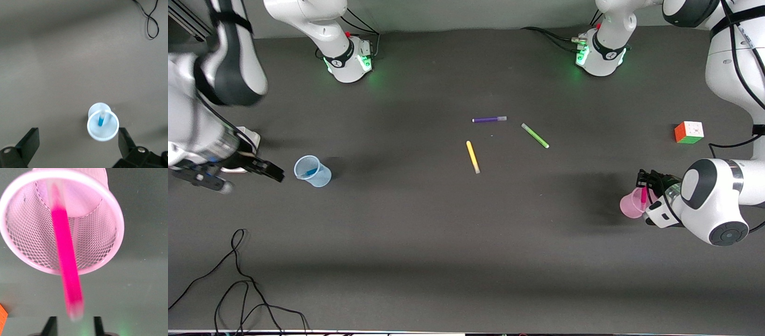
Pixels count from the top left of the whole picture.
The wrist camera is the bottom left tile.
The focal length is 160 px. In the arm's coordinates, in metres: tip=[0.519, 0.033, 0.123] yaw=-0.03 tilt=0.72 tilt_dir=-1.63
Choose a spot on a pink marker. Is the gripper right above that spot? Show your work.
Pink marker: pixel (67, 265)
Spot straight below the gripper: (80, 249)
Gap right in the picture ≈ -0.001 m
Gap up in the picture ≈ 0.087 m, ignoring height (the point only appears below the landing spot because of the viewpoint)
Picture right, in the arm's axes = (cos(yaw), sin(yaw)) = (cos(-0.03), sin(-0.03)) = (1.000, -0.030)
Picture up, in the arm's axes = (-sin(yaw), cos(yaw)) = (0.030, 1.000)
Move = gap right × picture right + gap up × picture up = -0.001 × (1.000, -0.030) + 0.087 × (0.030, 1.000) = (0.002, 0.087) m
Goal = tip + move = (0.519, 0.033) + (0.002, 0.087) = (0.521, 0.120) m
Distance to move = √(0.002² + 0.087²) = 0.087 m
Lined up (within 0.02 m)? 0.087 ≥ 0.02, so no
